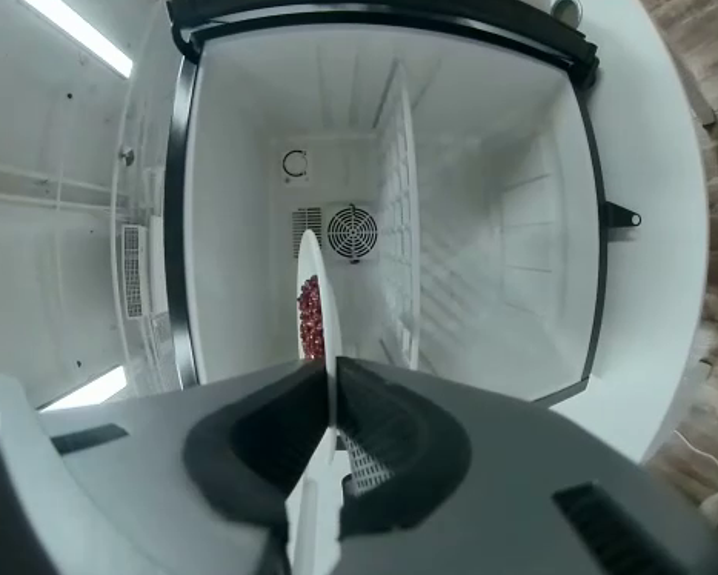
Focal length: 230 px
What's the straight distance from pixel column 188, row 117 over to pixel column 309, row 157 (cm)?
21.8 cm
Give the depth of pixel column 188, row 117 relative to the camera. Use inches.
5.1 in
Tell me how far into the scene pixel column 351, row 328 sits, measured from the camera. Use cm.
38.5 cm
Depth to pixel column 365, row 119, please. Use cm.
28.2 cm
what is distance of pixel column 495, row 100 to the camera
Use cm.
21.8 cm
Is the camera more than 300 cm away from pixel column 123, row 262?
No
